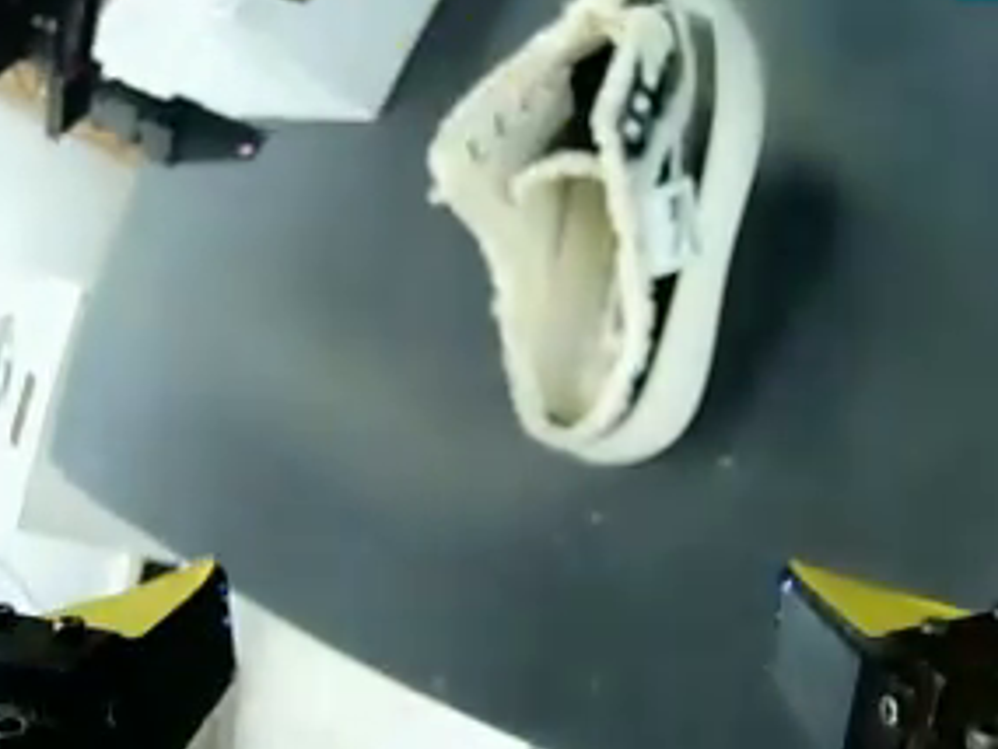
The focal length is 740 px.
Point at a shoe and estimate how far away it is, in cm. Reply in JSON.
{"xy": [597, 162], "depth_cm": 28.4}
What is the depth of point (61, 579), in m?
1.493
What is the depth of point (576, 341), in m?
0.321
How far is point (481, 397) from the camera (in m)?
0.381
